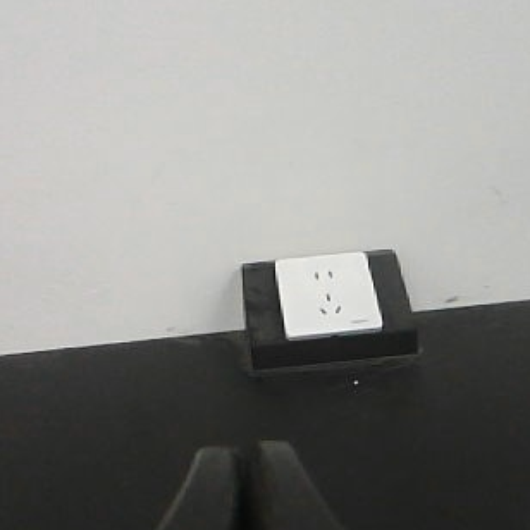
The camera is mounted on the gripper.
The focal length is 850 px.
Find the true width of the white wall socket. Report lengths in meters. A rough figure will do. 0.08 m
